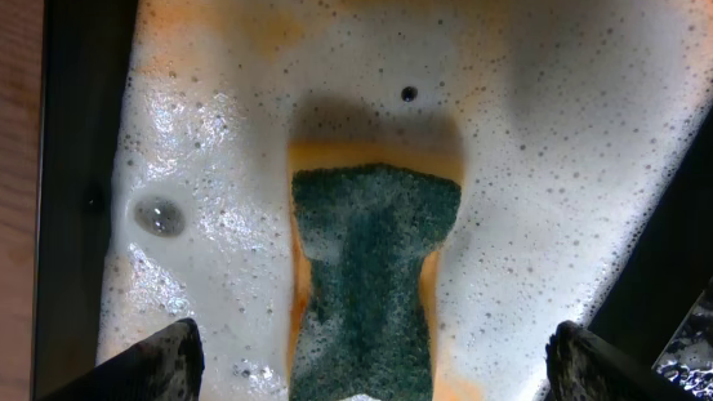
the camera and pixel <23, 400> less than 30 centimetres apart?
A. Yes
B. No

A. Yes

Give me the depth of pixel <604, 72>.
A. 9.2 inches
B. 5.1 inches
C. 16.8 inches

B. 5.1 inches

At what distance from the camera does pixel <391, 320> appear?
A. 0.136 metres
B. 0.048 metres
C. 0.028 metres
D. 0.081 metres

A. 0.136 metres

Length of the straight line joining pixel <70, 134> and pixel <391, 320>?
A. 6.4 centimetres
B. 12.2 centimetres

B. 12.2 centimetres

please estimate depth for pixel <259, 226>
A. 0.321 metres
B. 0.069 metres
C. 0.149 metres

C. 0.149 metres

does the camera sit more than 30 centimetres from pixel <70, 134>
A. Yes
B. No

B. No

